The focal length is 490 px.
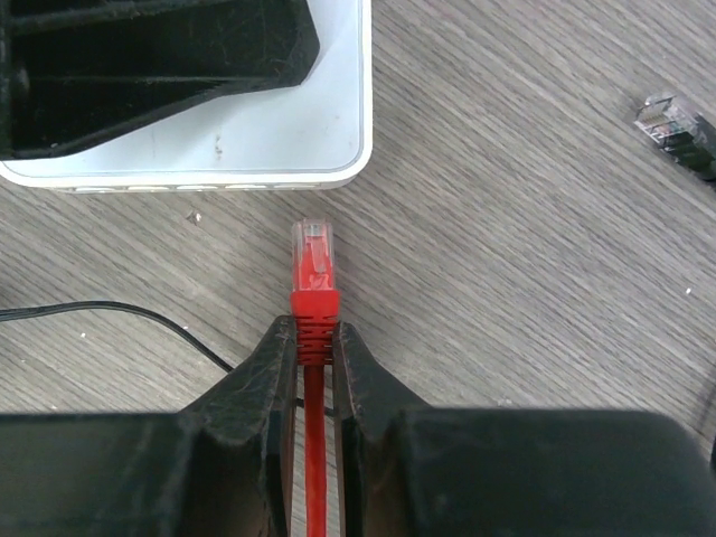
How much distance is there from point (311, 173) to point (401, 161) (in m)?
0.037

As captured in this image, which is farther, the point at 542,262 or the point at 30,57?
the point at 542,262

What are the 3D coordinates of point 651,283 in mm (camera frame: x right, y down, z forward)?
(97, 5, 167)

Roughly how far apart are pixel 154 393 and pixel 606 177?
6.40 inches

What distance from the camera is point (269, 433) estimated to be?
0.231 feet

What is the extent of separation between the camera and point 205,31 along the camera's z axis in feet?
0.305

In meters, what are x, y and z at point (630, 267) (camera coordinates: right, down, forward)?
(0.090, 0.000, 0.165)

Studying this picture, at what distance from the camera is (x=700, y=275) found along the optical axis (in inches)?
6.62

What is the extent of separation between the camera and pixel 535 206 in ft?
0.527

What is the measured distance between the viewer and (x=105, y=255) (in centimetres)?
14.7

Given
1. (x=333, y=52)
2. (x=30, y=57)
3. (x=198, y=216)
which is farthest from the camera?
(x=198, y=216)

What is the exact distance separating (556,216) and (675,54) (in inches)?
2.52

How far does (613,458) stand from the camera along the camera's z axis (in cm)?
3.4

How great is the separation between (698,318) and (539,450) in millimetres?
170

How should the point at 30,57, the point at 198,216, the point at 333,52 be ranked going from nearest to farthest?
1. the point at 30,57
2. the point at 333,52
3. the point at 198,216

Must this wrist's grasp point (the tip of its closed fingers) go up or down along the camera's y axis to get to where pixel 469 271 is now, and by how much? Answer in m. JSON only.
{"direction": "up", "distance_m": 0.019}

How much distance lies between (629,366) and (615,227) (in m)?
0.047

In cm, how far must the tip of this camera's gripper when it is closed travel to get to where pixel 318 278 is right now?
1.9

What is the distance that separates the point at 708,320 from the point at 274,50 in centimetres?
16.4

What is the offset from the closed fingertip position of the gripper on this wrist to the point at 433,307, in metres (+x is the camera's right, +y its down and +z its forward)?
(0.037, -0.007, 0.011)

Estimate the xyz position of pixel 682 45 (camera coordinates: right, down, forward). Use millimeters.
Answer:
(104, -72, 162)

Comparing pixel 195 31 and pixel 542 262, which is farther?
pixel 542 262

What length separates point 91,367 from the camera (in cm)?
14.9

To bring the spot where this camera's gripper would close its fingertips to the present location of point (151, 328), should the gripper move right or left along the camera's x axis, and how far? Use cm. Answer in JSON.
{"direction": "left", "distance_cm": 5.3}

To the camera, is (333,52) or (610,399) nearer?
(333,52)

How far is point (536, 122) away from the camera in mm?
159

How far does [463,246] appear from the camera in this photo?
15.9cm
